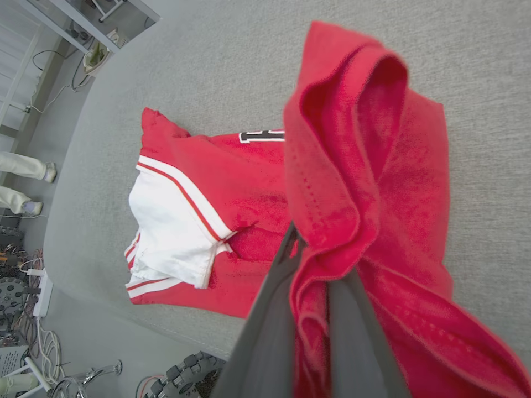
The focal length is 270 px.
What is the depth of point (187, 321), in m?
0.271
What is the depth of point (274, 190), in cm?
20.4
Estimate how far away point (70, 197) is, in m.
0.468
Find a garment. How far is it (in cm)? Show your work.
Pixel: (208, 197)
Edge pixels: (194, 305), (221, 135)
Span in pixels = sqrt((221 - 194)^2 + (305 - 135)^2) = 172 px
Real span: about 16.1 cm
Depth = focal length * real span / span in pixels = 270 * 16.1 / 172 = 25.3 cm
